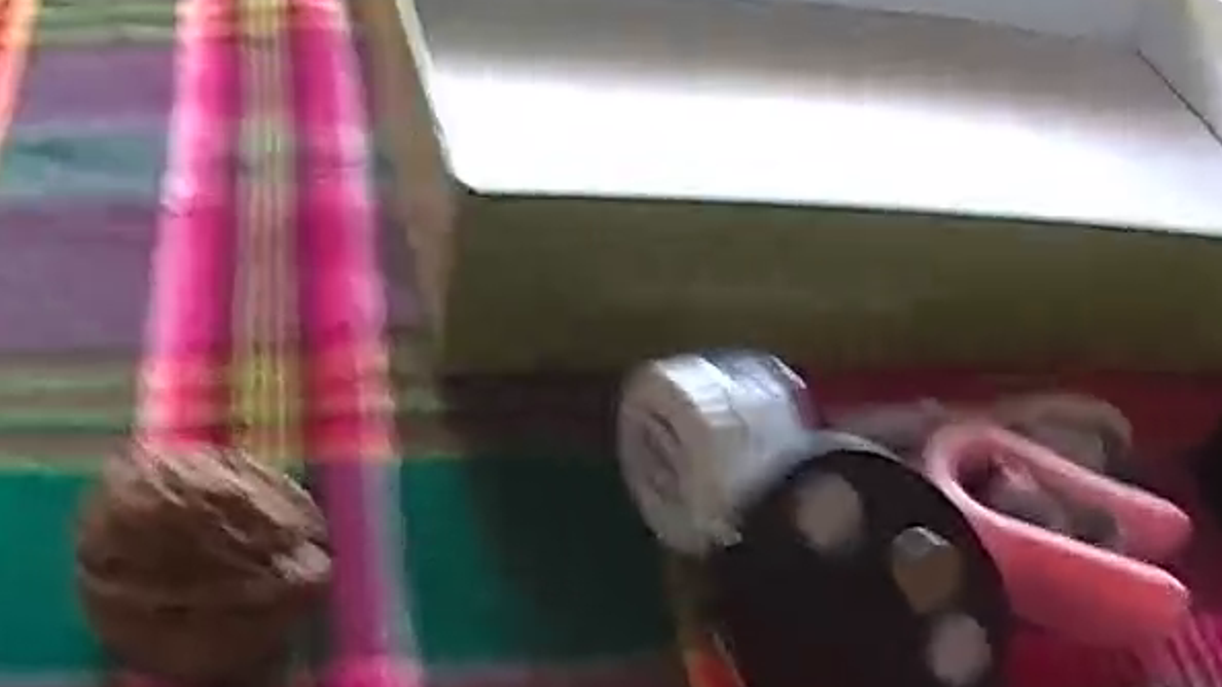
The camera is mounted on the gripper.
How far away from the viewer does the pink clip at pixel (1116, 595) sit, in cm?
16.9 centimetres.
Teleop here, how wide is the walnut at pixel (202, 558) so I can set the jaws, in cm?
3.1 centimetres.
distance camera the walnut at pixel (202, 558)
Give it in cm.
15.0 centimetres.
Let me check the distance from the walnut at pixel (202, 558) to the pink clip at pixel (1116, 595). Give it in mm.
131 millimetres.
